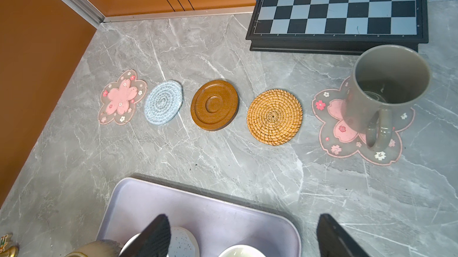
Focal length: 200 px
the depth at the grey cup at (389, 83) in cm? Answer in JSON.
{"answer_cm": 29.7}
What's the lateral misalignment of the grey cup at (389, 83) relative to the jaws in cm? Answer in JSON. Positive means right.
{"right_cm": 22.3}
